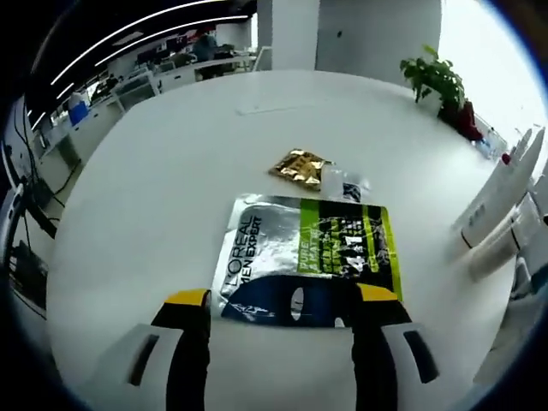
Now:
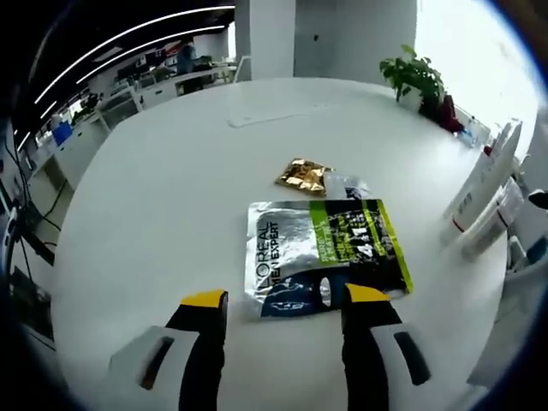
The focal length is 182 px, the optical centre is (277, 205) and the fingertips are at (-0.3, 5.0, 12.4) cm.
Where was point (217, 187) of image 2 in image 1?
[211, 174]
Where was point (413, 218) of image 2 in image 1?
[419, 226]
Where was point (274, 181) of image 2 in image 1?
[268, 170]
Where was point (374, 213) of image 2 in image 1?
[375, 222]
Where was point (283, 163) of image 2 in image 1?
[282, 154]
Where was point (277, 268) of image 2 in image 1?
[249, 266]
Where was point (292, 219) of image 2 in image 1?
[279, 216]
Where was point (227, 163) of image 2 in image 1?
[225, 150]
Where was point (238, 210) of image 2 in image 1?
[227, 198]
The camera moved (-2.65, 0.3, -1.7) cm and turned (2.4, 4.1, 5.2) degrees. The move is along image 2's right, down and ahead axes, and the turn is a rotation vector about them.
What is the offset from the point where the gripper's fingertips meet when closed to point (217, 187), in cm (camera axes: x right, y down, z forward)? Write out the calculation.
Same point in image 1: (211, 174)
Lens distortion: too large to triangulate
Depth by eye ≈ 22.2 cm
Right of the camera ≈ -7.6 cm
Down from the camera ≈ -2.3 cm
From the fingertips = (right, down, depth) − fingertips = (-7.6, -2.3, 22.2) − (-0.3, 5.0, 12.4) = (-7.3, -7.3, 9.8) cm
Between the fingers? no
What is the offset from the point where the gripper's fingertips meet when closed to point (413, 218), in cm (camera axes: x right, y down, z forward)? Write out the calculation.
Same point in image 1: (419, 226)
Lens distortion: too large to triangulate
Depth by eye ≈ 18.6 cm
Right of the camera ≈ 17.6 cm
Down from the camera ≈ 1.7 cm
From the fingertips = (right, down, depth) − fingertips = (17.6, 1.7, 18.6) − (-0.3, 5.0, 12.4) = (17.9, -3.3, 6.2) cm
Between the fingers? no
